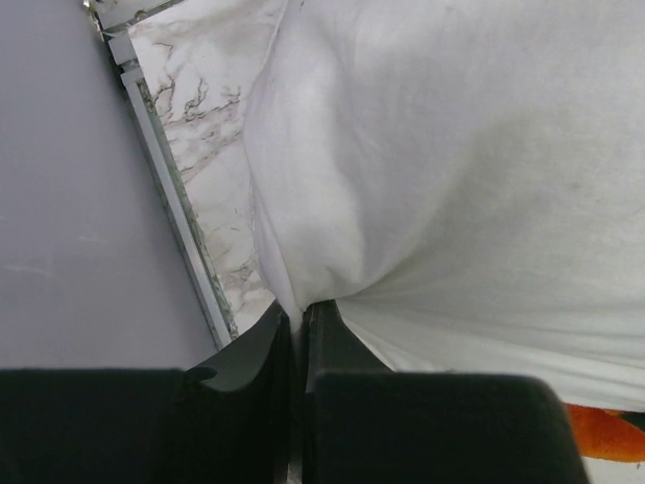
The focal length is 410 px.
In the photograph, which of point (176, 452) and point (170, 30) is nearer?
point (176, 452)

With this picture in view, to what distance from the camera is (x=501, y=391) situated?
0.032 meters

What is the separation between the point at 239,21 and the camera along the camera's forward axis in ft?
1.036

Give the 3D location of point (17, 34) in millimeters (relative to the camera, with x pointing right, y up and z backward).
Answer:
(-187, 127, -250)

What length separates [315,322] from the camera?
0.106m

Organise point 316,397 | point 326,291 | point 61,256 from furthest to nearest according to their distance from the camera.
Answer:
point 61,256, point 326,291, point 316,397

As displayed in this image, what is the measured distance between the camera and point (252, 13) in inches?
12.35

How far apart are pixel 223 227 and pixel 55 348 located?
155 mm

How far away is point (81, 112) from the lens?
0.290 metres

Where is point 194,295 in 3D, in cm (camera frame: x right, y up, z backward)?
(-11.6, -4.9, -37.2)

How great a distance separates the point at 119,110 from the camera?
1.121 feet

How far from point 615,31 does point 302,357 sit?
209 millimetres

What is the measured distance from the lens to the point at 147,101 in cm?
34.7

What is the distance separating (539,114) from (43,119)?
0.281m

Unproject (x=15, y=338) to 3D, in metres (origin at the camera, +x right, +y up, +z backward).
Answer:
(-0.145, -0.046, -0.191)

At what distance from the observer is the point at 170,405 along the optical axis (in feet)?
0.104

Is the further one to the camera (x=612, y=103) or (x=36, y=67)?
(x=36, y=67)

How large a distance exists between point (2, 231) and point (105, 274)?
0.235 feet

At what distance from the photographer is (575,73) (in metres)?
0.190

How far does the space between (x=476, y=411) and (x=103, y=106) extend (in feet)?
1.189

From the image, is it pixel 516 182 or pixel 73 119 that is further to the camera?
pixel 73 119

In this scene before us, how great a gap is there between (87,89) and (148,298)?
16.4 centimetres

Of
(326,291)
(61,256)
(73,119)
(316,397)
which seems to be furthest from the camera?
(73,119)
